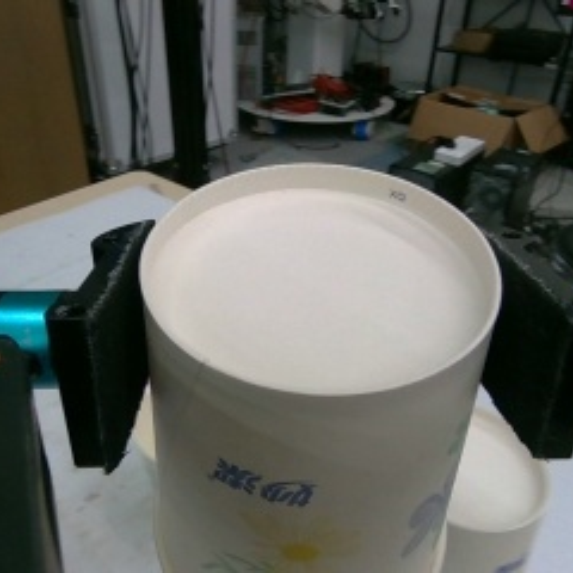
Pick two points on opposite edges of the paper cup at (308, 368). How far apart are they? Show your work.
True span: about 5.3 cm
Edges: (151, 368), (481, 368)
Span in the image = 481 - 151 = 330 px
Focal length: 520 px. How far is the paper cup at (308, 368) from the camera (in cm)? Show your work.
Depth = focal length * true span / span in the image = 520 * 5.3 / 330 = 8.4 cm
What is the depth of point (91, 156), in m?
2.11
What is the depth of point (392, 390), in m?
0.07
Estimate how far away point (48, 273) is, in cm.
57.5
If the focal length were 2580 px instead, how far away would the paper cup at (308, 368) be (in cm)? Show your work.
Depth = focal length * true span / span in the image = 2580 * 5.3 / 330 = 41.4 cm
